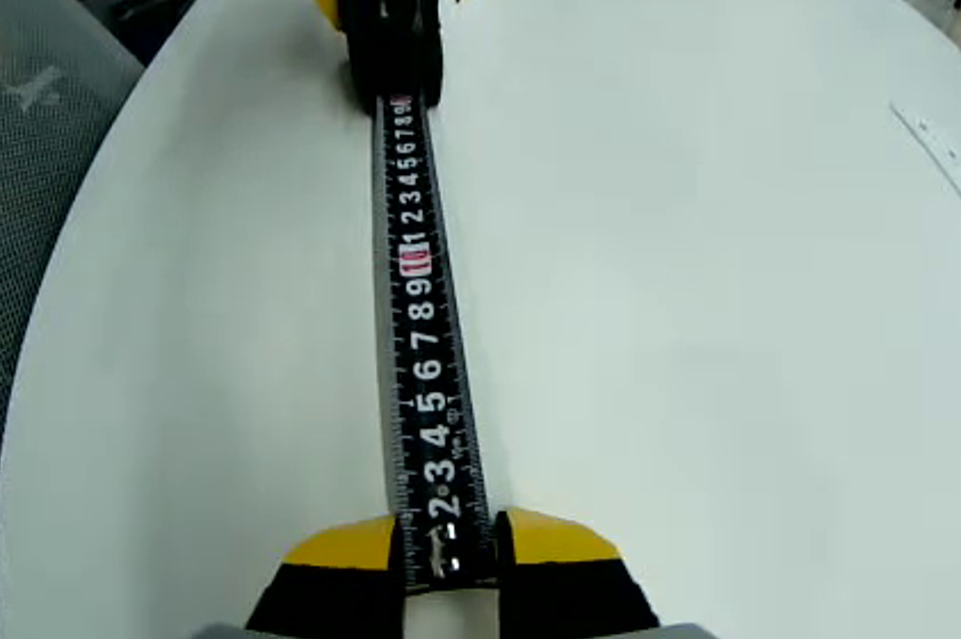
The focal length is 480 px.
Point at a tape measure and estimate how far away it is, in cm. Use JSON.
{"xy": [439, 500], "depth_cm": 11.5}
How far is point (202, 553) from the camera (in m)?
0.121
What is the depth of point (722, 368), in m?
0.147
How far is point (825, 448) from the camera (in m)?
0.126
